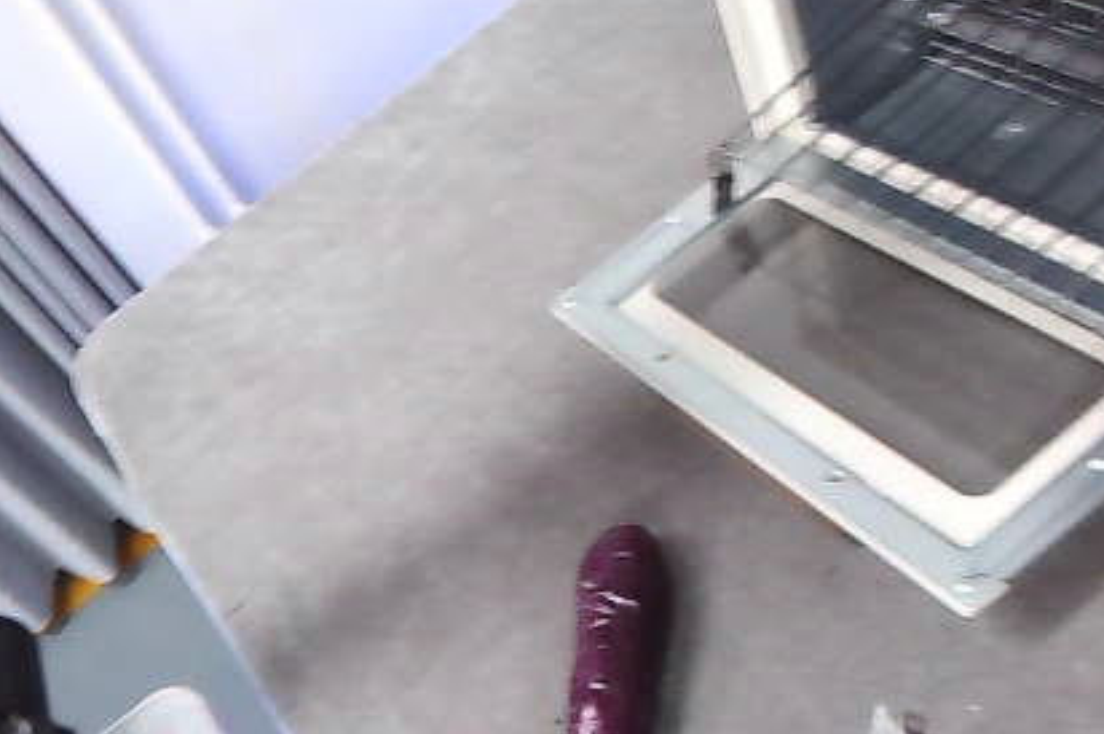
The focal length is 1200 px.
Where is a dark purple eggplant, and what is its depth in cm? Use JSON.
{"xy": [612, 673], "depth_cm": 52.7}
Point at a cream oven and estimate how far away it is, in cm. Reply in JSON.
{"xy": [1008, 282], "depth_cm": 55.5}
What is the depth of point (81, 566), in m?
1.845
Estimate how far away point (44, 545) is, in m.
1.802
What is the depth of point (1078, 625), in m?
0.491
